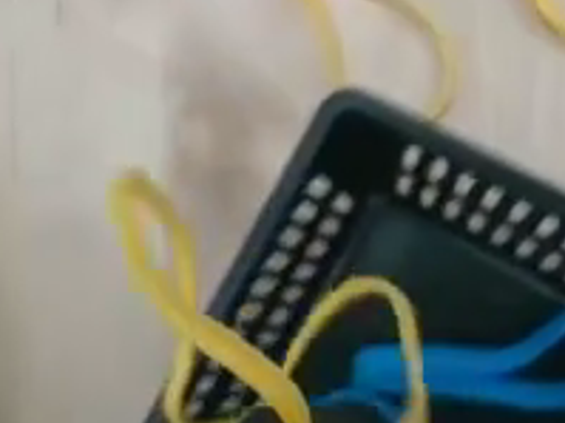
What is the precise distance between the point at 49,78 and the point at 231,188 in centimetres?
6.6

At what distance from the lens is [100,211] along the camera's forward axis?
272 mm

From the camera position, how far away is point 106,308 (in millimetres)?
270

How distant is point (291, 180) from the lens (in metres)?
0.205

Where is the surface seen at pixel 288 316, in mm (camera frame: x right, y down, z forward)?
(1, 27, 237)

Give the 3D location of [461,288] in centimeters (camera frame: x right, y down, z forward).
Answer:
(4.7, 2.1, 25.1)

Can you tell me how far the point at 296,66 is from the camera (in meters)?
0.267

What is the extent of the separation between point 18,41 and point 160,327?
98 mm

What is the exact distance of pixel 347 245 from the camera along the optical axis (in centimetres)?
25.3

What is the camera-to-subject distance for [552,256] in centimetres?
23.0

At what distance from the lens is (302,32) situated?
0.268 m

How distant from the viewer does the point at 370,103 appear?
202mm
